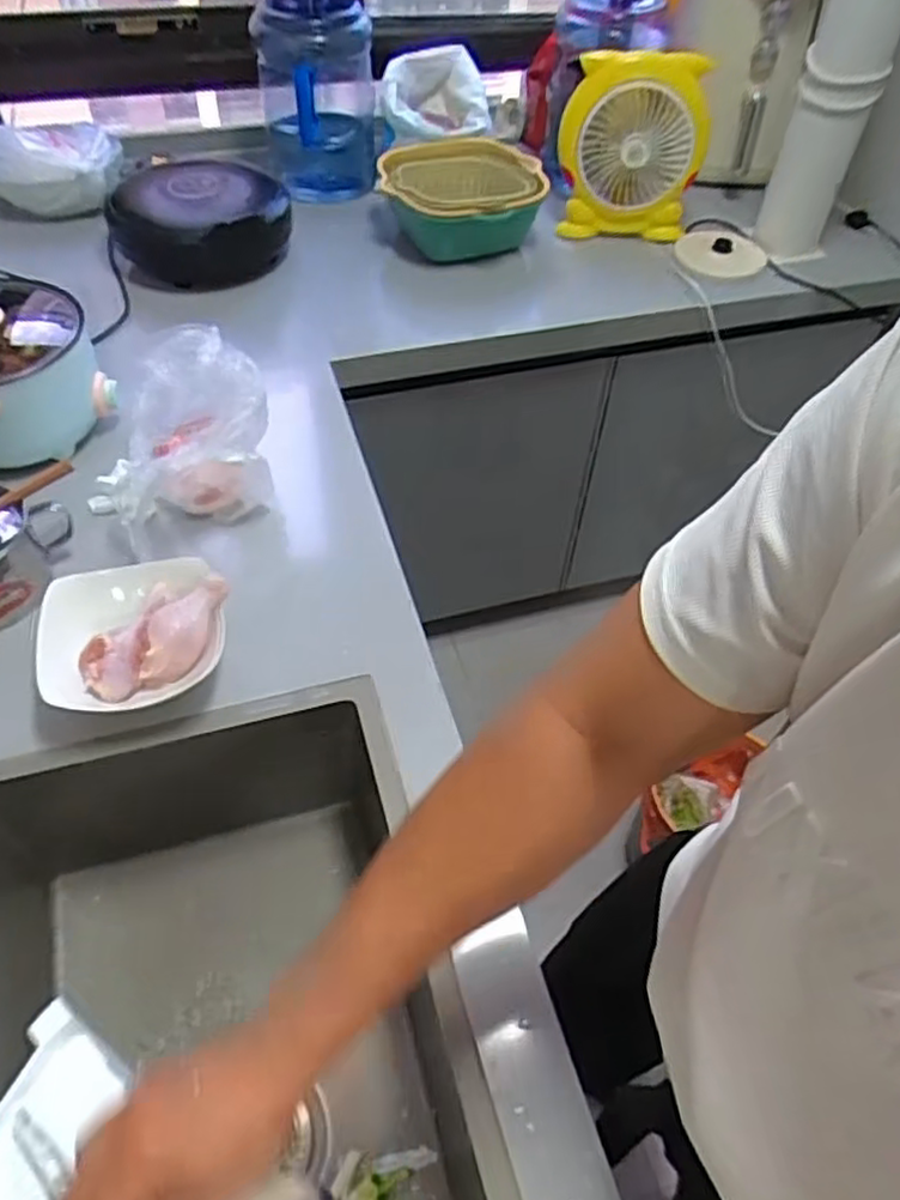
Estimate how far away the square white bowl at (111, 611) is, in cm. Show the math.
Edges: (36, 635), (225, 635)
Real size ≈ 18.8 cm
Size in the image = 225 - 36 = 189 px
Focal length ≈ 800 px
Distance from the camera = focal length * real size / size in the image = 800 * 18.8 / 189 = 79.6 cm
